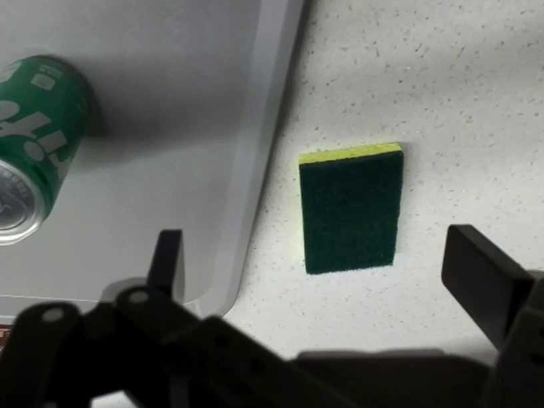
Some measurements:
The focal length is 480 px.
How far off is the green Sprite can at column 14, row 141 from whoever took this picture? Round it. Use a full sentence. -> The z-distance from the camera to the green Sprite can at column 14, row 141 is 21 cm.
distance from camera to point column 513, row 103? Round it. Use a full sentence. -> The range from the camera to point column 513, row 103 is 34 cm.
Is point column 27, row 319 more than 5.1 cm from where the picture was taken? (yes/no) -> yes
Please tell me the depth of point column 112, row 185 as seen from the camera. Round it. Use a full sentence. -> Point column 112, row 185 lies at roughly 34 cm from the camera.
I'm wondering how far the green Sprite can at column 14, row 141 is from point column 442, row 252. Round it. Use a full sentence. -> In the real scene, point column 442, row 252 and the green Sprite can at column 14, row 141 are separated by 34 cm, point to point.
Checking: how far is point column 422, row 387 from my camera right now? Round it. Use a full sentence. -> Point column 422, row 387 has a depth from the camera of 9 cm.
